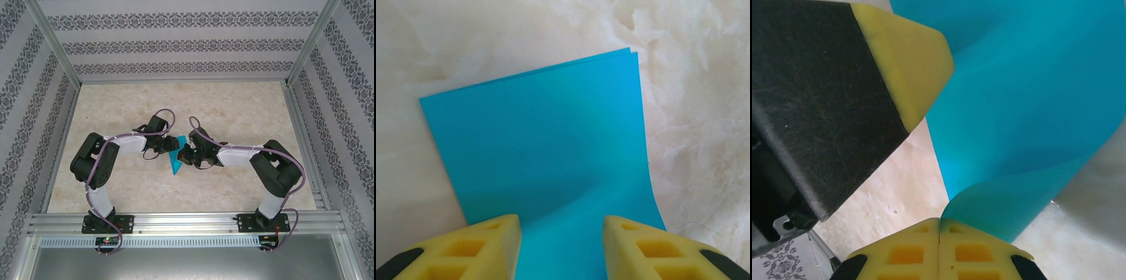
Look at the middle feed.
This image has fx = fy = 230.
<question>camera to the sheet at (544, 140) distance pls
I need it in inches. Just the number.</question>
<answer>3.7</answer>
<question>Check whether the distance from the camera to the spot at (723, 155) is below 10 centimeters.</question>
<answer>no</answer>
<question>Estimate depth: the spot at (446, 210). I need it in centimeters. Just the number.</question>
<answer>8.0</answer>
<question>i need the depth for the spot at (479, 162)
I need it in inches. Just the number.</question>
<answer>3.3</answer>
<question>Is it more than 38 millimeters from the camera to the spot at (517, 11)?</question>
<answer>yes</answer>
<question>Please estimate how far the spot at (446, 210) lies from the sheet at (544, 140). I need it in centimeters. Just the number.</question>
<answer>4.4</answer>
